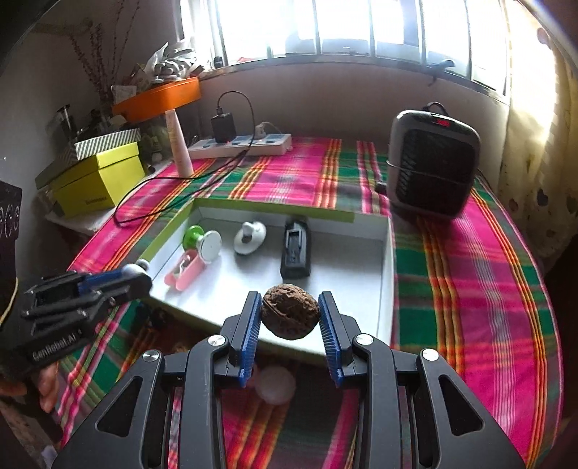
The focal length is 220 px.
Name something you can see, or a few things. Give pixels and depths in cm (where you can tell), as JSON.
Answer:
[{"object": "green-and-white spool", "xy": [202, 241], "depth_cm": 21.4}, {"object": "grey heater", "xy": [432, 162], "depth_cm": 20.4}, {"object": "plaid-covered desk", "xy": [470, 274], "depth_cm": 18.3}, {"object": "pink case", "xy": [185, 271], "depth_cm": 20.5}, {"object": "white tray", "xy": [385, 289]}, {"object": "white knob", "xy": [249, 236], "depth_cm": 22.7}]

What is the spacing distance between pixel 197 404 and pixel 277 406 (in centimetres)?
11.1

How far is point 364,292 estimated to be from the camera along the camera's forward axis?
0.19 m

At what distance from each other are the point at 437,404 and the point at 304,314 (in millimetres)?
74

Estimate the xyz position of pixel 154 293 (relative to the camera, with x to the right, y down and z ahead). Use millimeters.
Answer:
(-144, 57, 207)

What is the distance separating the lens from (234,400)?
0.434 feet

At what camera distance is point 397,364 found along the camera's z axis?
66 mm

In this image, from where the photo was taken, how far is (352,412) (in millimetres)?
118

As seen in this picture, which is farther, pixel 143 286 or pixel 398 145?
pixel 398 145

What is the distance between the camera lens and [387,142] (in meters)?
0.47

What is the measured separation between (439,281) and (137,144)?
2.205 ft

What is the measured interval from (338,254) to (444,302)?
12.2 cm

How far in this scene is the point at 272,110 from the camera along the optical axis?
1.784 ft

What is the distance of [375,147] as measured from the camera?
17.42 inches

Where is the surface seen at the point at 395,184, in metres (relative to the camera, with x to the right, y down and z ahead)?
(0.135, -0.072, 0.247)

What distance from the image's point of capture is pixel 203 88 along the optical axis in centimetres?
53.4

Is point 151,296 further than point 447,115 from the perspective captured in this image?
No

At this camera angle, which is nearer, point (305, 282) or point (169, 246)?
point (305, 282)
